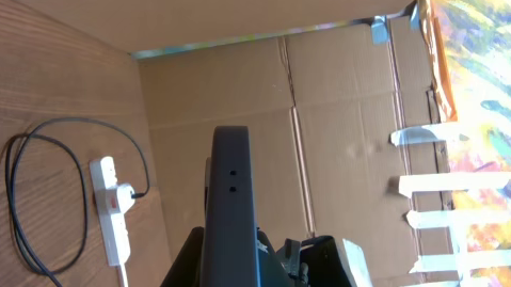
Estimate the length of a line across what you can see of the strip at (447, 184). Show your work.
Physical size ≈ 30.5 cm
Edges: (399, 187), (506, 181)
Size in the image = √((506 − 399)² + (187 − 181)²) = 107 px
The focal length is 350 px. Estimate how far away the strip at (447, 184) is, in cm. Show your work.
Distance from the camera = focal length × physical size ÷ size in the image = 350 × 30.5 ÷ 107 = 99.8 cm
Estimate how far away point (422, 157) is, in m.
0.994
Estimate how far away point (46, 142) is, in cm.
52.1
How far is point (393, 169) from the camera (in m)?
1.001
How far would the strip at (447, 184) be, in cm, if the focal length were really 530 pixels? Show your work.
Distance from the camera = focal length × physical size ÷ size in the image = 530 × 30.5 ÷ 107 = 151.1 cm
